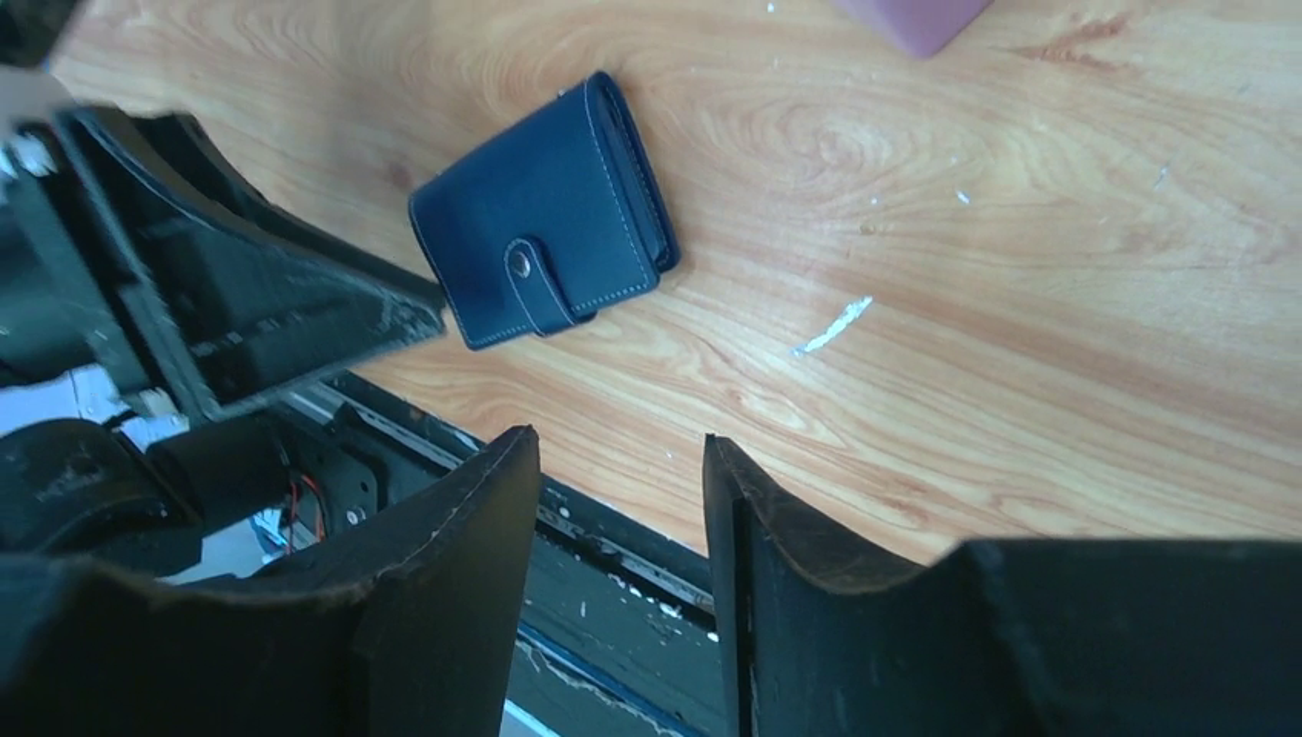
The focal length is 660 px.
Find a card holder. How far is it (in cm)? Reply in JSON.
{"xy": [539, 221], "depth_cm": 24.3}
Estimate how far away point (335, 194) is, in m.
0.330
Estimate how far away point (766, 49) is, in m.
0.205
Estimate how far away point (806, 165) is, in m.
0.209
